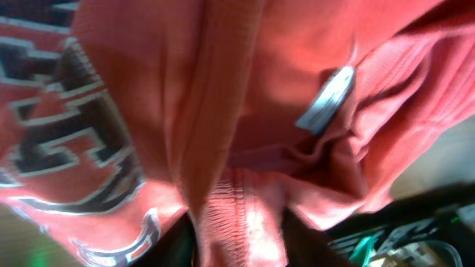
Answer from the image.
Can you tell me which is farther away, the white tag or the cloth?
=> The white tag
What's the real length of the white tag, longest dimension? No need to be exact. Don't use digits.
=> Thirty-one millimetres
